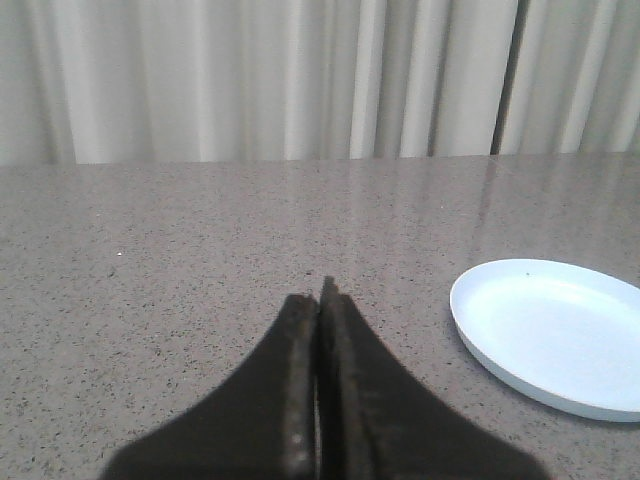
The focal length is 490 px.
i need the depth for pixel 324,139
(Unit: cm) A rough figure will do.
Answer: 79 centimeters, roughly.
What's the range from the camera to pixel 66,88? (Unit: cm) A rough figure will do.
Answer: Maybe 68 centimeters.
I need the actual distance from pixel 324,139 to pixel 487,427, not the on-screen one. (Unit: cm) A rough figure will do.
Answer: Around 55 centimeters.
